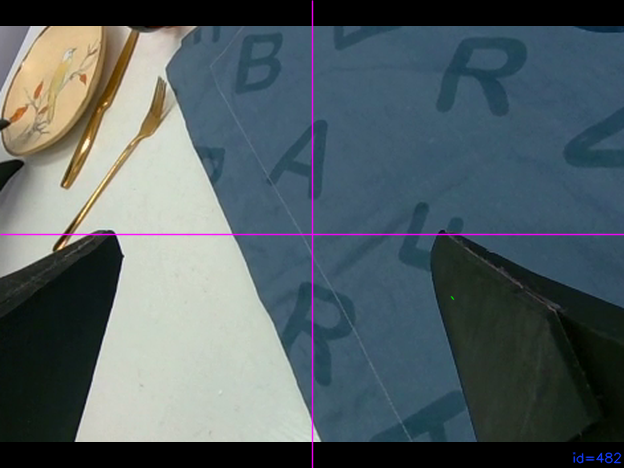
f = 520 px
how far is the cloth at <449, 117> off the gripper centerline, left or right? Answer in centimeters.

Roughly 11.1 centimeters right.

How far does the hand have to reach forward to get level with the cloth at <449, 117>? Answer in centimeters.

Around 15.8 centimeters to go.

